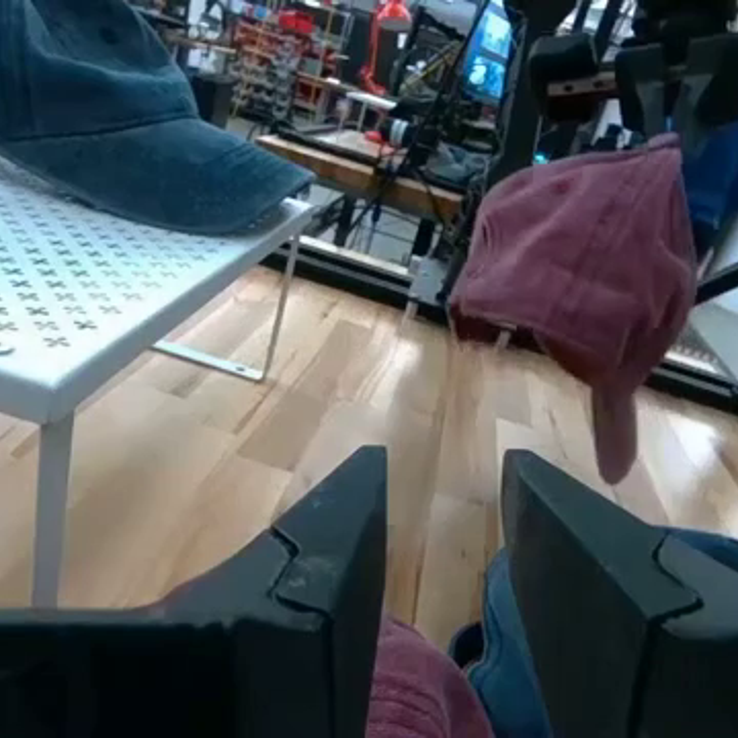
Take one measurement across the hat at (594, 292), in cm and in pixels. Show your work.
Actual size ~ 12.7 cm
Endpoints: (471, 246), (683, 325)
Size in the image = sqrt((683 - 471)**2 + (325 - 246)**2) = 226 px
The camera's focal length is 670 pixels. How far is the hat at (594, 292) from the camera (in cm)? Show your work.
Distance = focal length * actual size / size in the image = 670 * 12.7 / 226 = 37.7 cm
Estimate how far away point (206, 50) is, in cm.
422.7
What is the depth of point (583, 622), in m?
0.074
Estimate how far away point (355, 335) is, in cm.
65.5
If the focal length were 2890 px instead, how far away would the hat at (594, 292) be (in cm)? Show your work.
Distance = focal length * actual size / size in the image = 2890 * 12.7 / 226 = 162.4 cm
